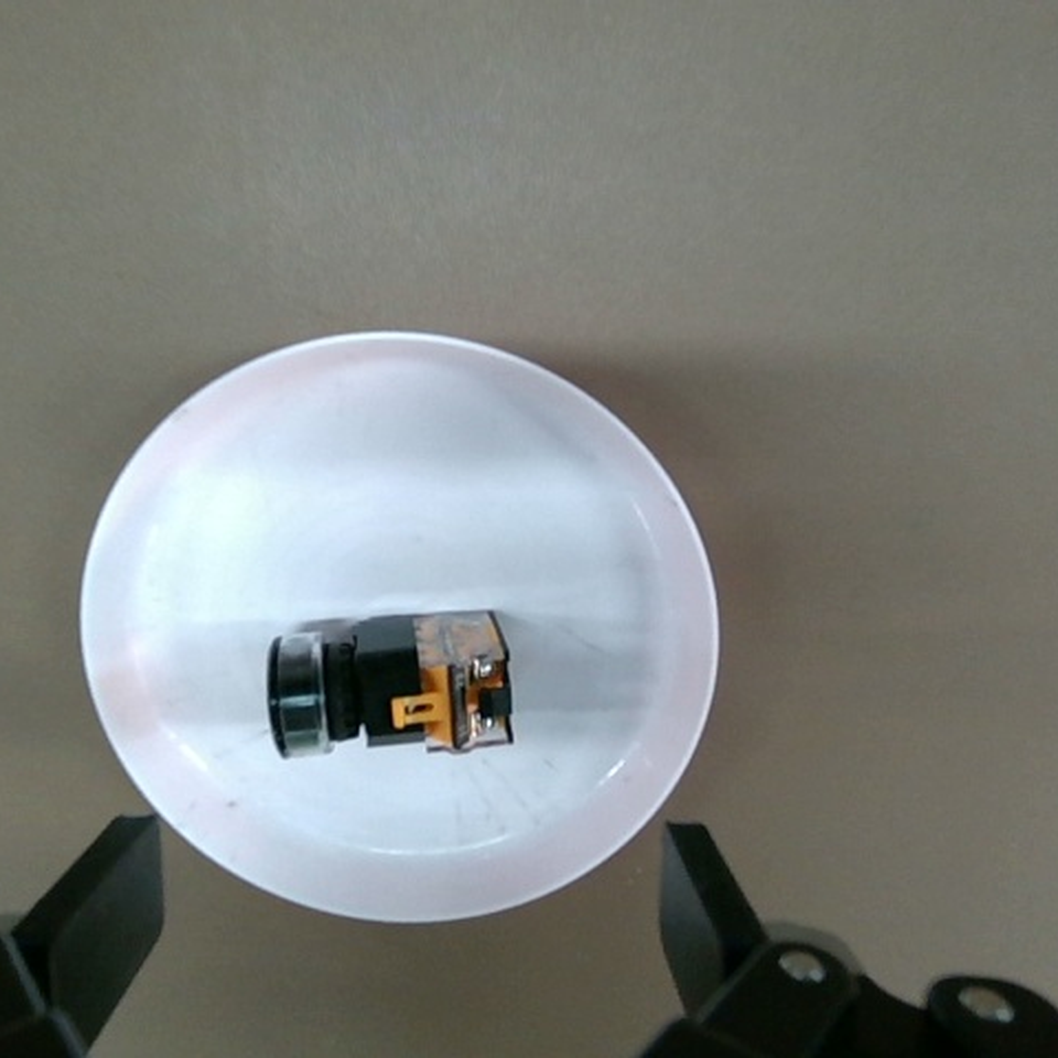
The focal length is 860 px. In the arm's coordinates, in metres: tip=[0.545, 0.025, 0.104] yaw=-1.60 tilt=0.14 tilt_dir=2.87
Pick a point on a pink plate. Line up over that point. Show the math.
Pink plate: pixel (400, 519)
Where the gripper would land: (441, 685)
Error right in the picture ≈ -0.014 m
Error up in the picture ≈ 0.039 m
Picture right, in the arm's axes = (cos(yaw), sin(yaw)) = (cos(-1.60), sin(-1.60)) = (-0.029, -1.000)
Picture up, in the arm's axes = (-sin(yaw), cos(yaw)) = (1.000, -0.029)
Move = error right × picture right + error up × picture up = -0.014 × (-0.029, -1.000) + 0.039 × (1.000, -0.029) = (0.039, 0.013) m
Target = tip + move = (0.545, 0.025) + (0.039, 0.013) = (0.584, 0.038) m
Length of the move = √(0.039² + 0.013²) = 0.041 m
Already lined up (within 0.02 m)? 0.041 ≥ 0.02, so no
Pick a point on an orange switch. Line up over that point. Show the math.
Orange switch: pixel (393, 686)
Where the gripper would land: (441, 685)
Error right in the picture ≈ -0.014 m
Error up in the picture ≈ 0.000 m
Picture right, in the arm's axes = (cos(yaw), sin(yaw)) = (cos(-1.60), sin(-1.60)) = (-0.029, -1.000)
Picture up, in the arm's axes = (-sin(yaw), cos(yaw)) = (1.000, -0.029)
Move = error right × picture right + error up × picture up = -0.014 × (-0.029, -1.000) + 0.000 × (1.000, -0.029) = (0.000, 0.014) m
Target = tip + move = (0.545, 0.025) + (0.000, 0.014) = (0.545, 0.039) m
Length of the move = √(0.000² + 0.014²) = 0.014 m
Already lined up (within 0.02 m)? 0.014 < 0.02, so yes
